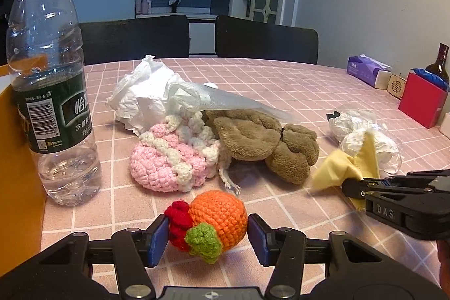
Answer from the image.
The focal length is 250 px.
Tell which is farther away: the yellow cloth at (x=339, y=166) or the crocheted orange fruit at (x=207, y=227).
The yellow cloth
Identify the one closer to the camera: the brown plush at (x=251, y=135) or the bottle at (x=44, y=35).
The bottle
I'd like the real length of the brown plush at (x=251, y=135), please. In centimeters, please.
12.1 cm
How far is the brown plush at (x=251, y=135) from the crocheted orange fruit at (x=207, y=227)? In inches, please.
4.7 in
